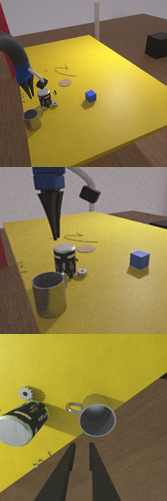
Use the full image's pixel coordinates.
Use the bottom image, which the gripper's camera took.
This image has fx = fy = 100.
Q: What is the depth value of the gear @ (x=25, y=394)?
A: 27 centimetres.
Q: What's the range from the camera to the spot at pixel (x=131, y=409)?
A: 112 centimetres.
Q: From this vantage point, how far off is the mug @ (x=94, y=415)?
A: 30 centimetres.
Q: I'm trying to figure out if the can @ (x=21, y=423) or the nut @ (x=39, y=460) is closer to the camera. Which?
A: The can.
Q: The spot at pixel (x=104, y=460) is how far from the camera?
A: 150 centimetres.
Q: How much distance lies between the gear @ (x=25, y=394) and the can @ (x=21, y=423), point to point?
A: 11 centimetres.
